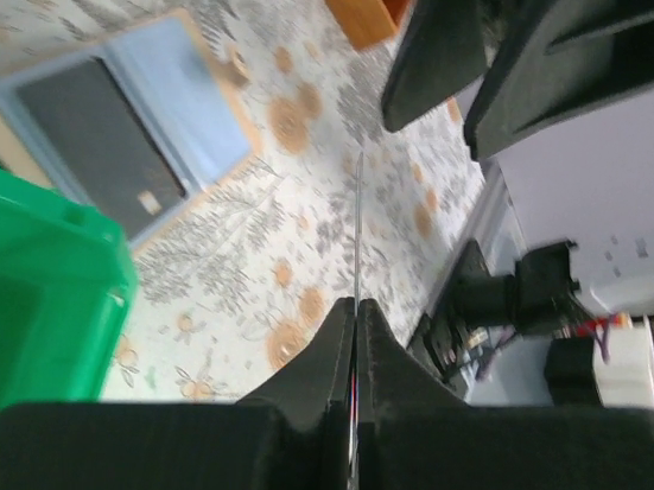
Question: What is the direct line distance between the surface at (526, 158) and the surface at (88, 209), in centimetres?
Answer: Just about 70.9 cm.

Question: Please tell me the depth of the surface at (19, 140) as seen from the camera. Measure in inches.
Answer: Close to 9.4 in.

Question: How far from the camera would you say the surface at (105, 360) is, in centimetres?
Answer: 22.0 cm, roughly.

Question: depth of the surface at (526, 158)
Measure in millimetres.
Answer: The camera is 762 mm from the surface at (526, 158).

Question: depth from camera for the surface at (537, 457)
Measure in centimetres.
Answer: About 3.1 cm.

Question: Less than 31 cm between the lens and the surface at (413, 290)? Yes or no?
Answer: no

